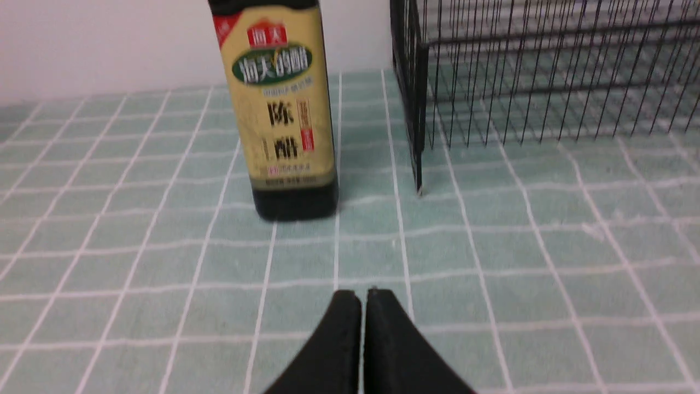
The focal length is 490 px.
**What's the z-distance of the surface at <410, 282> from the camera, in cm? No need to be exact.**
33

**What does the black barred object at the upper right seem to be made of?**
Metal wire, it seems.

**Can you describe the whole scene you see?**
I see a greenish-grey surface with pale grid lines, and my dark gripper fingers at the bottom edge. Towards the back stands a dark container with a yellow label bearing Chinese characters, its top cut off by the edge of the photo. A black rack with thin bars is at the upper right.

**Compute the depth of the surface at <378, 330> in camera coordinates. Give it in cm. No need to be exact.**
9

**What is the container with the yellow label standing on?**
The greenish-grey tiled surface.

**From the camera, how far is the rack at <415, 98>, in cm? No need to be exact.**
38

**What distance separates the surface at <155, 328> from the camera, in cm? No need to be exact.**
31

